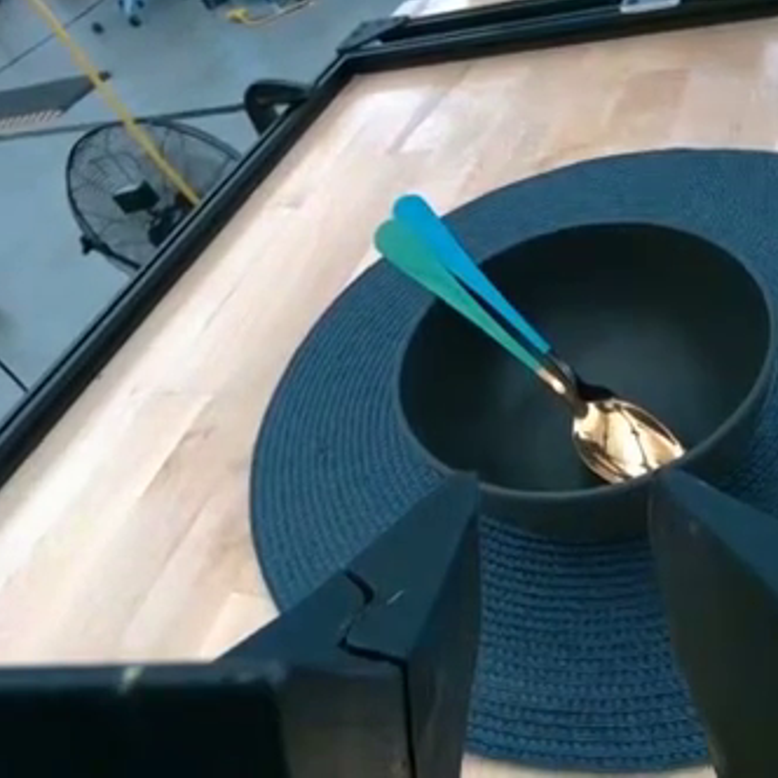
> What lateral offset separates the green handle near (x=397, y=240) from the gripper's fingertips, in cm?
5.1 centimeters to the left
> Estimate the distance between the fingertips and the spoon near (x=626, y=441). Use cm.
20.5 centimeters
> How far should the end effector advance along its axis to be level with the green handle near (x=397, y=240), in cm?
23.6 centimeters
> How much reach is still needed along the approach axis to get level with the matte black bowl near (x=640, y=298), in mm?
234 millimeters
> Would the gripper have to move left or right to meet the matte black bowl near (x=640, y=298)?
right
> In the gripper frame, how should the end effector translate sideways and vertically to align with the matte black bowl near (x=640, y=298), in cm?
5.7 centimeters to the right and 3.3 centimeters down
